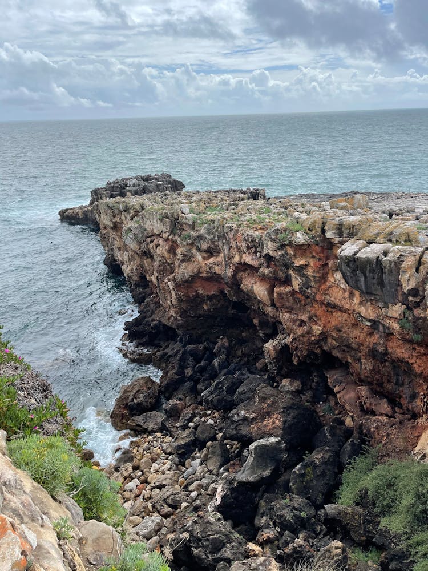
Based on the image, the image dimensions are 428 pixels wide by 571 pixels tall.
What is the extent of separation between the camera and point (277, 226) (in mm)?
22984

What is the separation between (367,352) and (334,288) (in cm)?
337

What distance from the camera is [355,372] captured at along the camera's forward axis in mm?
21828

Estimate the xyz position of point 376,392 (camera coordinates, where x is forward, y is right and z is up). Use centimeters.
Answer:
(2091, 771, -508)

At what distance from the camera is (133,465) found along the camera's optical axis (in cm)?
2347

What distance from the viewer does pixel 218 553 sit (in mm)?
15344

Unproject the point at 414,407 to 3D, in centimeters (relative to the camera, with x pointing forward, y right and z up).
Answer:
(1889, 858, -525)

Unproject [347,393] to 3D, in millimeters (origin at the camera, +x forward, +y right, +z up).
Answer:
(22000, 6688, -5405)

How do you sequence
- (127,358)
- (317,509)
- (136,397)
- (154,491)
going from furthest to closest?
1. (127,358)
2. (136,397)
3. (154,491)
4. (317,509)

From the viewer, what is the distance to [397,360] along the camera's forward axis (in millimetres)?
19125

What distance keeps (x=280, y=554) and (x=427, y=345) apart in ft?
31.6

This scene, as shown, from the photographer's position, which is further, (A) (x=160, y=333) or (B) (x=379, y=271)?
(A) (x=160, y=333)

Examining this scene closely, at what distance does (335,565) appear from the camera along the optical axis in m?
14.0

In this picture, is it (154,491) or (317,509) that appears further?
(154,491)

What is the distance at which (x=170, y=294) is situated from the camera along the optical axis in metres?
33.2

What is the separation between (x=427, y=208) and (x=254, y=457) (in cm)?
1878

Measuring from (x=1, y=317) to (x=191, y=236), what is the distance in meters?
23.5

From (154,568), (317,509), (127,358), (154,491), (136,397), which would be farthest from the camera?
(127,358)

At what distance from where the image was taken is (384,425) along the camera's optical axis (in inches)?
749

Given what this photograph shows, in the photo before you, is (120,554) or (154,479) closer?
(120,554)

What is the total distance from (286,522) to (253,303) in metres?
13.5

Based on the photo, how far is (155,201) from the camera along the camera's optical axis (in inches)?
1625

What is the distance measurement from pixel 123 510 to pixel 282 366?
45.1 ft
